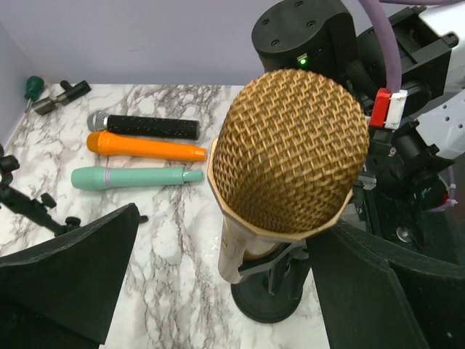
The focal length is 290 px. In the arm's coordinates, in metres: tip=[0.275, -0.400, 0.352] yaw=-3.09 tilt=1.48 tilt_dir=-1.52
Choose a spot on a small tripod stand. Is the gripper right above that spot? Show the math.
Small tripod stand: pixel (15, 200)
Going straight down, the gripper lands at: (240, 315)
Gap right in the image ≈ -0.252 m
Gap up in the image ≈ 0.093 m
Image right, in the arm's axes = (cos(yaw), sin(yaw)) = (cos(-3.09), sin(-3.09)) = (-0.999, -0.052)
Image up, in the arm's axes = (-sin(yaw), cos(yaw)) = (0.052, -0.999)
Move = gap right × image right + gap up × image up = -0.252 × (-0.999, -0.052) + 0.093 × (0.052, -0.999) = (0.257, -0.080) m
Target = tip + move = (0.275, -0.400) + (0.257, -0.080) = (0.532, -0.480) m
Distance to move = √(0.257² + (-0.080)²) = 0.269 m
Lined up (within 0.02 m)? 0.269 ≥ 0.02, so no
